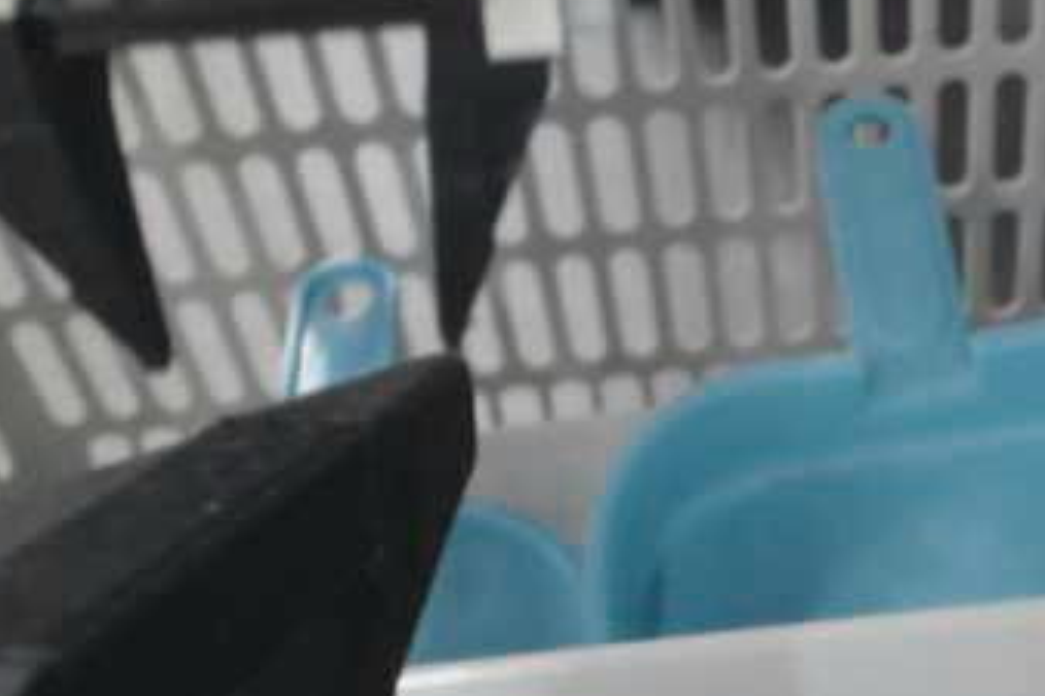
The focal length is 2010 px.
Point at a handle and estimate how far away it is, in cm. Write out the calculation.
Position in the image: (882, 202)
Edge pixels: (836, 253), (944, 229)
Apparent size = sqrt((944 - 836)^2 + (253 - 229)^2) = 111 px
True size: about 2.4 cm
Distance = focal length * true size / apparent size = 2010 * 2.4 / 111 = 43.5 cm
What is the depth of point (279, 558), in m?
0.121
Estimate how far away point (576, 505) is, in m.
0.468
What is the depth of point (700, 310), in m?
0.535
